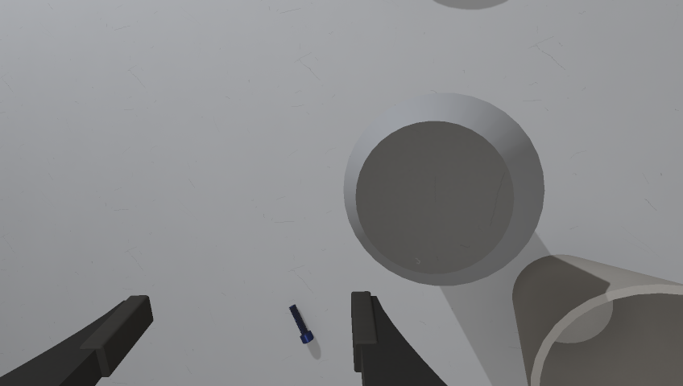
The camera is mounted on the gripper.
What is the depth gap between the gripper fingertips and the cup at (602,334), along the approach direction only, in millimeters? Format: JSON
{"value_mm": 83}
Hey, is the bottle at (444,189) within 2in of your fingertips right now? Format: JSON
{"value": false}
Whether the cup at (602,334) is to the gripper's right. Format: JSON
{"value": true}
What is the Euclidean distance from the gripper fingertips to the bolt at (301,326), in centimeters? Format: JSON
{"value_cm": 17.0}
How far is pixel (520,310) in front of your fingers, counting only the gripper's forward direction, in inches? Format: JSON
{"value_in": 2.4}
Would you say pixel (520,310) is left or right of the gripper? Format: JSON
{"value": "right"}
